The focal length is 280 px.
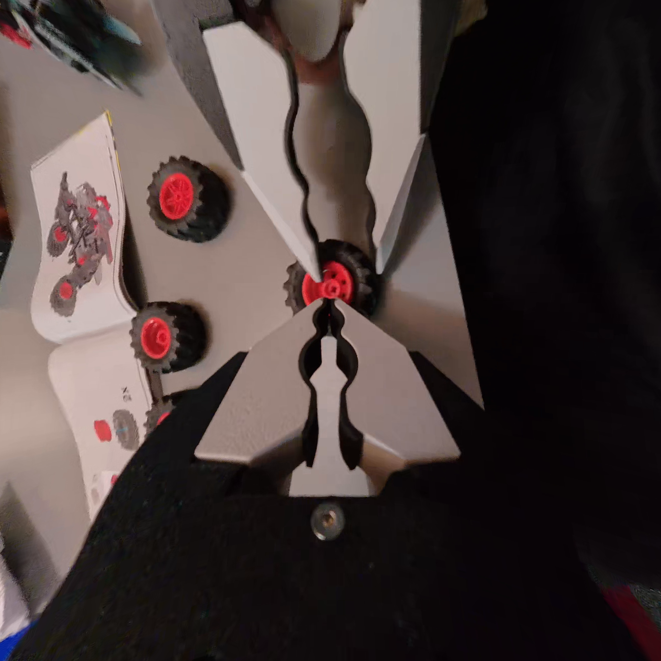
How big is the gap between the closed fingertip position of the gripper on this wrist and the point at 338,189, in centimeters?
8.0

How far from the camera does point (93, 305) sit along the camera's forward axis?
23.8 cm

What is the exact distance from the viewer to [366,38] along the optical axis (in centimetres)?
9.0

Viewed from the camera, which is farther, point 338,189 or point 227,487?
point 338,189

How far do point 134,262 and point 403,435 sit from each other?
0.274 metres

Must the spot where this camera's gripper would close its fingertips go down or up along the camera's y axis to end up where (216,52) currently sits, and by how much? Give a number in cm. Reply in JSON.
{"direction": "up", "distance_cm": 7.9}

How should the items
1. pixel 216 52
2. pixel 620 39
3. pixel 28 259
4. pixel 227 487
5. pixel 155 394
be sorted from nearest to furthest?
1. pixel 227 487
2. pixel 216 52
3. pixel 620 39
4. pixel 155 394
5. pixel 28 259

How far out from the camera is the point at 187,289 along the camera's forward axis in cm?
22.5

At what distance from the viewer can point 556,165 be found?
14.2 centimetres

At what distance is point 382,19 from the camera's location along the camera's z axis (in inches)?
3.46

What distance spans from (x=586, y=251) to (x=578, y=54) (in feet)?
0.320

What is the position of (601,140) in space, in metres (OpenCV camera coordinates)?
(0.133, -0.093, 0.136)

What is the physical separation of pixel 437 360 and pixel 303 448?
0.378 ft

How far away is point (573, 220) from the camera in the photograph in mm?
141

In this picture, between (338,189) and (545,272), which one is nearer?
(545,272)

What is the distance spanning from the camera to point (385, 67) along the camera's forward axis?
0.095 meters

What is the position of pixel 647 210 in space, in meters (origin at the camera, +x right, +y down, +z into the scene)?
(0.147, -0.056, 0.128)

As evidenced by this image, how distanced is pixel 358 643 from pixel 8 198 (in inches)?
19.21

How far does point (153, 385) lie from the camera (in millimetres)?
238

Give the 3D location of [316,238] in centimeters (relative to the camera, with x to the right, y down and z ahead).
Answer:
(-0.7, -4.6, 14.0)

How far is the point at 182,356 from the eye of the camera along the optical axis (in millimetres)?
206

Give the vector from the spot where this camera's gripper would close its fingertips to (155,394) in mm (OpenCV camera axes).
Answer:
(-151, 69, 86)

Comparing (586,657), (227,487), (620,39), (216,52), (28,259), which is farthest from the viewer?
(28,259)

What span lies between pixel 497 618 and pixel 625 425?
176mm

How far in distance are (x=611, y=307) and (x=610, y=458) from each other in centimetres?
8.6

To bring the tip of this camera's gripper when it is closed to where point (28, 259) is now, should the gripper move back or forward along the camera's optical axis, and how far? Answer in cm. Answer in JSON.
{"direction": "forward", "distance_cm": 14.8}

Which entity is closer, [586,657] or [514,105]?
[586,657]
